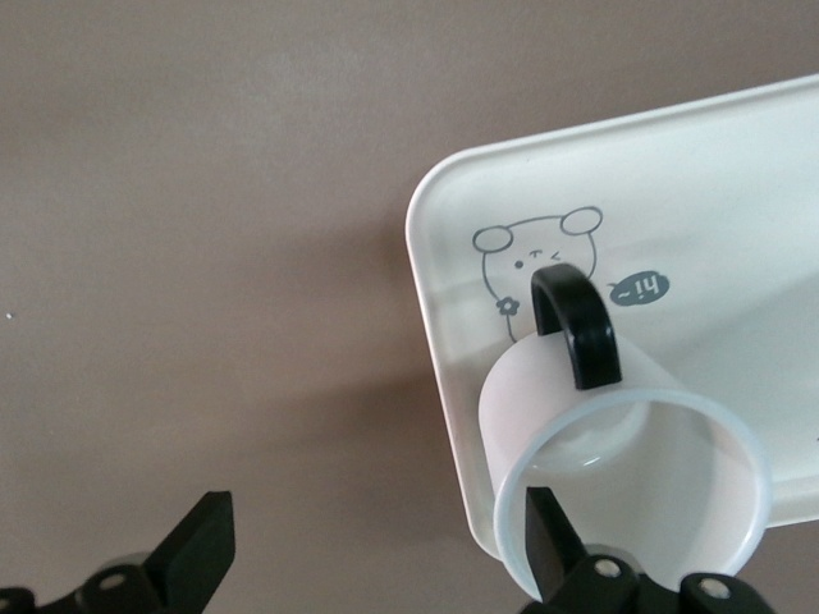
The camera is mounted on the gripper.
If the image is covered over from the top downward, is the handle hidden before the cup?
Yes
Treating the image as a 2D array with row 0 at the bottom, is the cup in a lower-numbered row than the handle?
Yes
